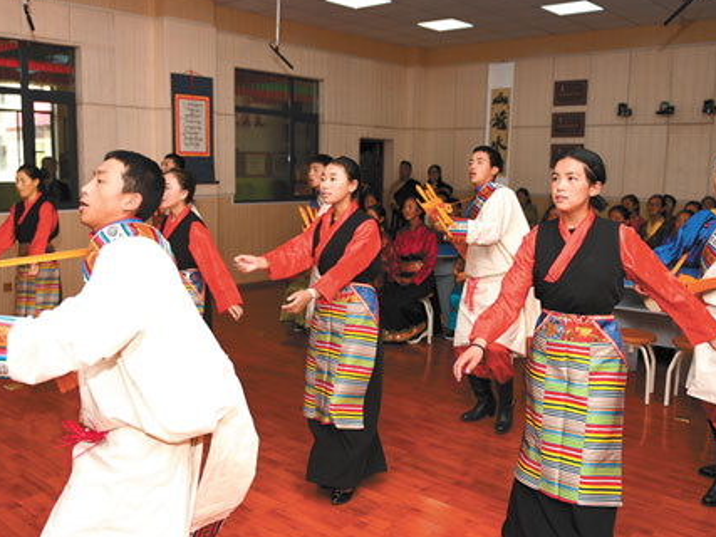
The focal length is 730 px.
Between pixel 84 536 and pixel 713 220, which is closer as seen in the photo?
pixel 84 536

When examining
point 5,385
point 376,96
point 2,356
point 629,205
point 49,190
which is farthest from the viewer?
point 376,96

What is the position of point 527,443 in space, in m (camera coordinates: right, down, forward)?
(0.62, 0.64, 2.73)

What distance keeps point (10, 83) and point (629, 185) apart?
7452mm

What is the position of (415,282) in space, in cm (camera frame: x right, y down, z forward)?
(50, 12, 646)

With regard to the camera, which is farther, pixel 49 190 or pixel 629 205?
pixel 629 205

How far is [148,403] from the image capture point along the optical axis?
1608 millimetres

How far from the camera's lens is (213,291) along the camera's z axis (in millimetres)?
3599

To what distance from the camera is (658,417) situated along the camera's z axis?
4.67 m

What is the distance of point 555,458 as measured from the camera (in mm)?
2575

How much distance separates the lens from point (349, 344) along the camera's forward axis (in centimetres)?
326

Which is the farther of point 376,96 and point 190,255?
point 376,96

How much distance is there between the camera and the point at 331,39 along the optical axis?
9.93 metres

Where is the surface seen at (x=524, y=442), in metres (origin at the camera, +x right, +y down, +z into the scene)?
(0.62, 0.65, 2.78)

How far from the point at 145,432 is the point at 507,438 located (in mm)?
2961

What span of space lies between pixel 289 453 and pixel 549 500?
162 cm

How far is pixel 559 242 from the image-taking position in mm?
2628

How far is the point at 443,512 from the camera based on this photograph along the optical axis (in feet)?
10.7

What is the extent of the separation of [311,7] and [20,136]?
3575 mm

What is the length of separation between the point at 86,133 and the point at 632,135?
673 cm

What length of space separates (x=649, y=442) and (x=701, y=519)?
0.95m

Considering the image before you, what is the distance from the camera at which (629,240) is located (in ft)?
8.52

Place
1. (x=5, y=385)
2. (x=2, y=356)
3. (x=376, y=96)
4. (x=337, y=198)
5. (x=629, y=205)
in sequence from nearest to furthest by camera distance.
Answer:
(x=2, y=356) → (x=337, y=198) → (x=5, y=385) → (x=629, y=205) → (x=376, y=96)
